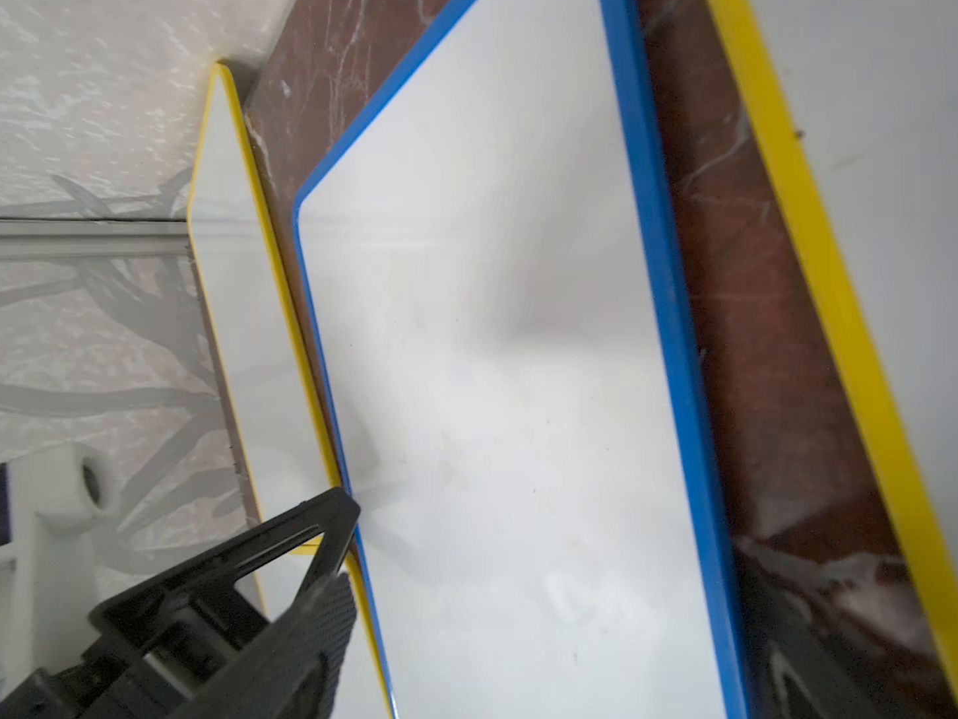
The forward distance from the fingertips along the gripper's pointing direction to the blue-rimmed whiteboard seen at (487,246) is 7.0 centimeters.
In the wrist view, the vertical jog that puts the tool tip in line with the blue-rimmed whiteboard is 5.1 centimeters up.
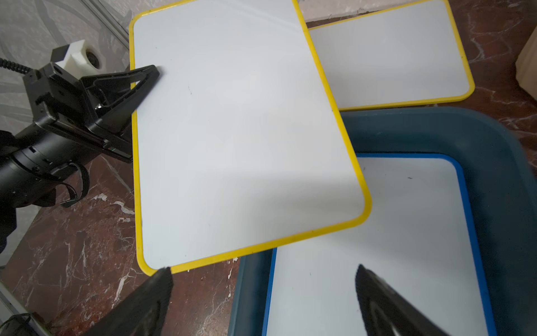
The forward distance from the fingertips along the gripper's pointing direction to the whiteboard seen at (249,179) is 8.2 centimeters.
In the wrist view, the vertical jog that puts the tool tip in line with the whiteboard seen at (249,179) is 0.7 centimeters up.
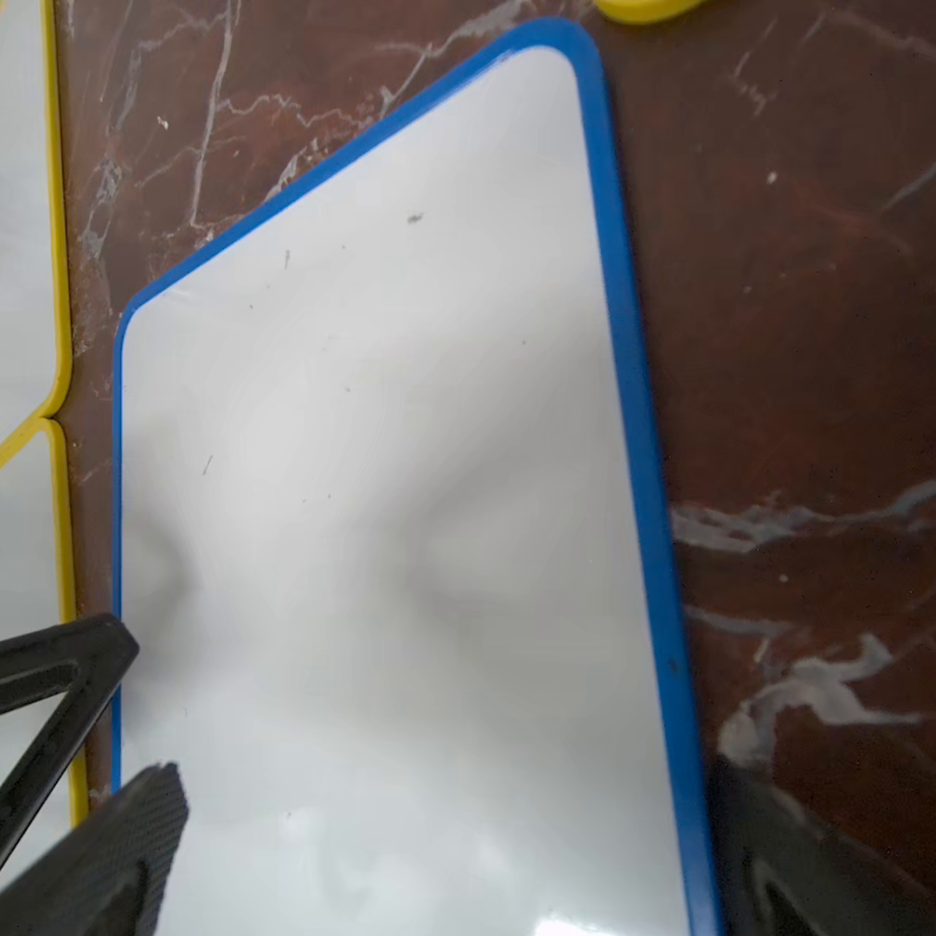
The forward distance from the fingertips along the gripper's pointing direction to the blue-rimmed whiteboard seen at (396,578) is 5.2 centimeters.
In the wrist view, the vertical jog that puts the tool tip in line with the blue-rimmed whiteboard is 0.5 centimeters up.
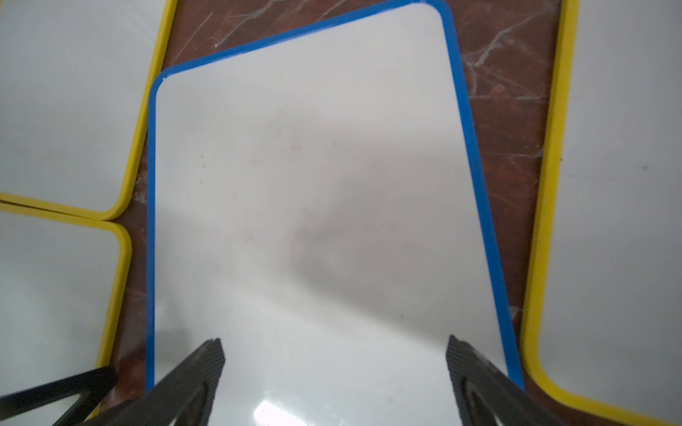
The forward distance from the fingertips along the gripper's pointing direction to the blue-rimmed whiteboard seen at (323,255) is 5.4 centimeters.
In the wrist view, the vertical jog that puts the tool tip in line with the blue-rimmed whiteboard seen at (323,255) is 0.4 centimeters up.
